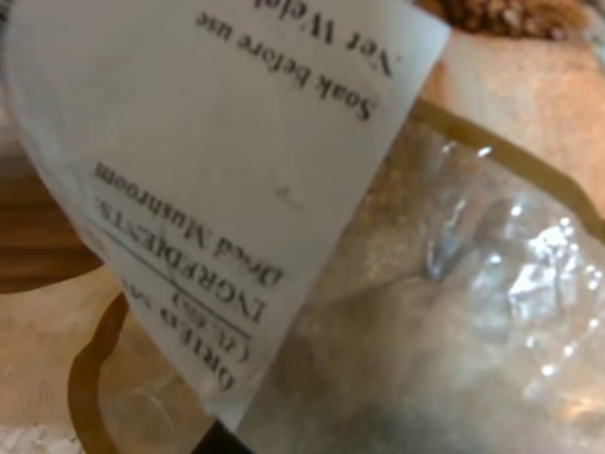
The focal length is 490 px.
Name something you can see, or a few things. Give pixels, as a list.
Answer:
- bag (534, 328)

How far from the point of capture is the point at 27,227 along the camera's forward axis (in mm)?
154

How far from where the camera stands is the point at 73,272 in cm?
16.1

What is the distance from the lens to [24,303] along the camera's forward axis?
152 mm

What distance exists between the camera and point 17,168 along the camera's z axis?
148 mm

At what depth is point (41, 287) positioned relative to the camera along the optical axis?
0.159 meters

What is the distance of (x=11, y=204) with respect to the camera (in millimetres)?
150
